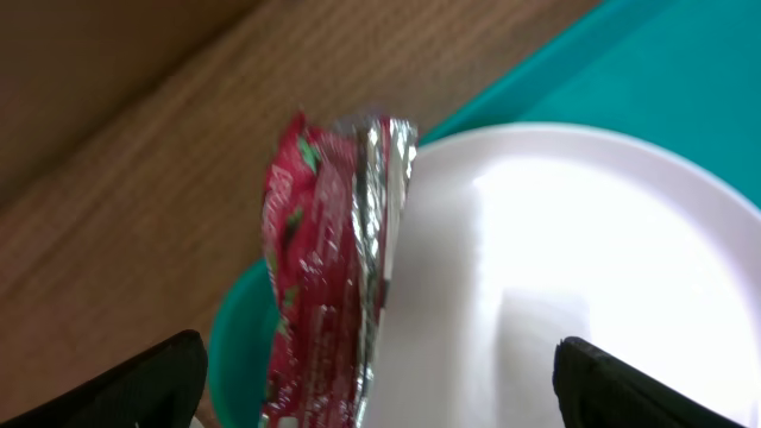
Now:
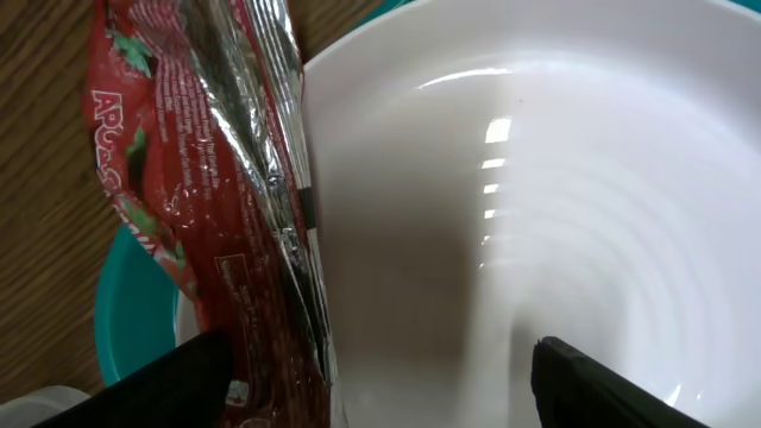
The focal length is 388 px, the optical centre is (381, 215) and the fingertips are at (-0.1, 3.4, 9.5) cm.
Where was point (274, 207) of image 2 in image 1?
[366, 285]
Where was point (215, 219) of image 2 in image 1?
[327, 280]
